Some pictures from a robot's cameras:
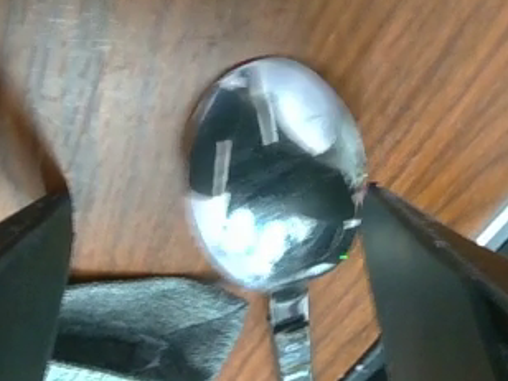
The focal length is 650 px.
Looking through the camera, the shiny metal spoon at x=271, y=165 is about 14.0 centimeters away.
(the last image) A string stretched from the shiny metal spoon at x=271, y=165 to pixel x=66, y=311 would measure 7.5 centimeters.
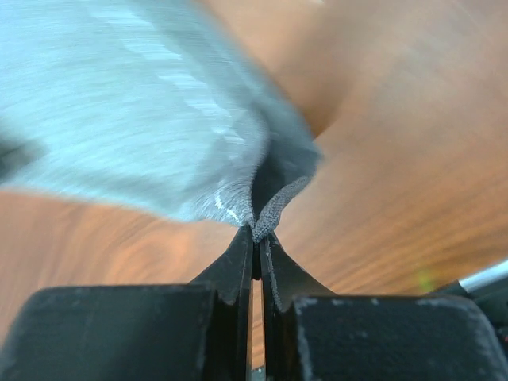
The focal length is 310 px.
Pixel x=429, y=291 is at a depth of 23.8 centimeters.
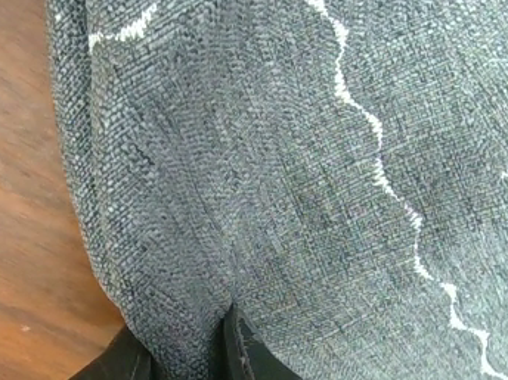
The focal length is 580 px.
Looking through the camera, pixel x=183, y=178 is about 11.9 centimeters away.
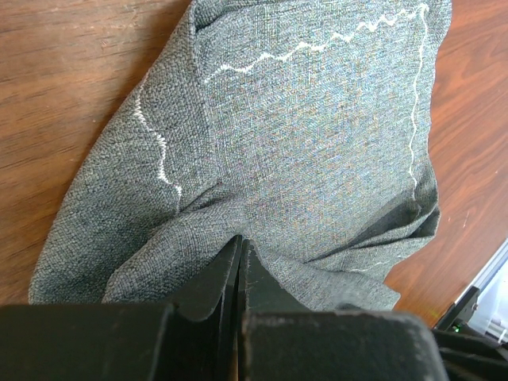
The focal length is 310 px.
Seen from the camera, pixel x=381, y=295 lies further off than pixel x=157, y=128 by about 11.7 centimeters.
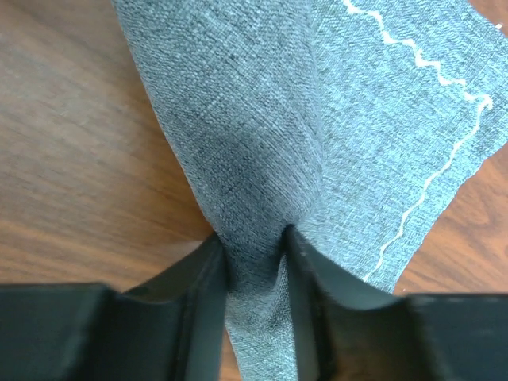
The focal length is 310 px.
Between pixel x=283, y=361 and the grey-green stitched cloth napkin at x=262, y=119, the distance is 14.0 centimeters.
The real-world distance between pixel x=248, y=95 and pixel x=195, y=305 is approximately 6.8 centimeters.
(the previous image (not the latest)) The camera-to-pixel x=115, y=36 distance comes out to 9.9 centimeters.
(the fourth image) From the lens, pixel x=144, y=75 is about 10.8 centimeters away.
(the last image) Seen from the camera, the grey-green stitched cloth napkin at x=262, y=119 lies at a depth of 10.8 centimeters.
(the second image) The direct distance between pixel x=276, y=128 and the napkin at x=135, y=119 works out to 9.3 centimeters.
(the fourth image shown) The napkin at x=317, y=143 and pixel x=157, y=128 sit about 9.1 centimeters from each other.
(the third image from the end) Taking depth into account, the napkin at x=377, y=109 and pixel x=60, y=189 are 7.3 centimeters apart.
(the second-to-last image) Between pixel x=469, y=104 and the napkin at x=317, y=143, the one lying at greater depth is pixel x=469, y=104.
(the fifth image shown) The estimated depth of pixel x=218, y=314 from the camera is 9.8 centimeters.
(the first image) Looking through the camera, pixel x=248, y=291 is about 20.5 centimeters away.
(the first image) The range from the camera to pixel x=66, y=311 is 17.6 centimeters.
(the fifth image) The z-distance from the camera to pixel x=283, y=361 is 17.7 centimeters.
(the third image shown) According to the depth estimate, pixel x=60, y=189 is 13.0 centimeters from the camera.
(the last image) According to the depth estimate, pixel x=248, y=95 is 10.3 centimeters from the camera.
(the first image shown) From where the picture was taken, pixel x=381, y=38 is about 13.7 centimeters away.
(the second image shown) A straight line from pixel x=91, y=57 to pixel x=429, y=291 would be 28.4 centimeters long.
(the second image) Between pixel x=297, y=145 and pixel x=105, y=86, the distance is 12.6 centimeters.
